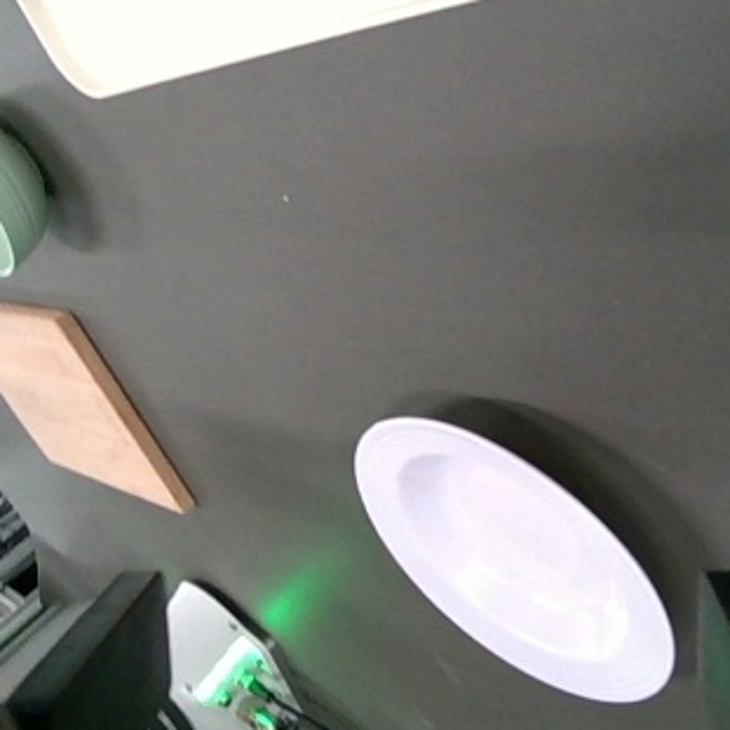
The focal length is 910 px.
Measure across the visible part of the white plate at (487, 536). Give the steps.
Physical span ≈ 21.8 cm
Edge pixels: (361, 438), (666, 682)
Span in the image = √((666 - 361)² + (682 - 438)²) = 391 px
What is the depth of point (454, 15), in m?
0.363
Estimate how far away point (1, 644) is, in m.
1.517
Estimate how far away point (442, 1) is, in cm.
35.4
